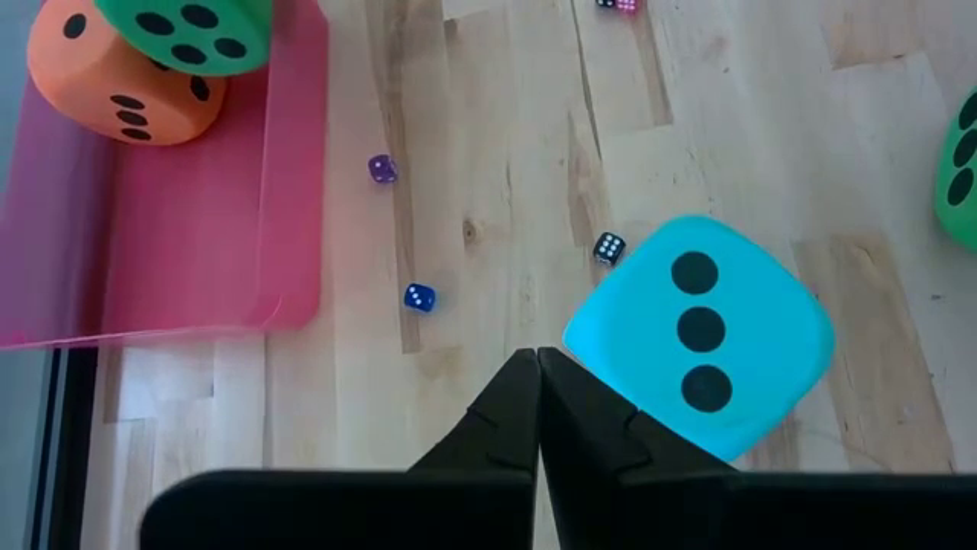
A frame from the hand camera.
> Shove the bright green die located at (205, 37) toward the teal die located at (699, 333): does it go left or right in this picture?
Right
> What sign is the bright green die located at (205, 37)'s horizontal offset from centre if leftward counts as positive, positive or negative?
Positive
> If this photo were flipped horizontally, would the orange die located at (144, 104) appear on the right or left side of the gripper?
Right
> Moving straight from the camera at a steady speed, which of the bright green die located at (205, 37) or the teal die located at (699, 333) would be reached later?
The bright green die
> Printing this photo line by line beginning at the top, would the orange die located at (144, 104) start printing later than the teal die located at (699, 333)?
No
> Moving at the same steady speed straight from the camera, which could the gripper reach first, the teal die located at (699, 333) or the orange die located at (144, 104)?
The teal die
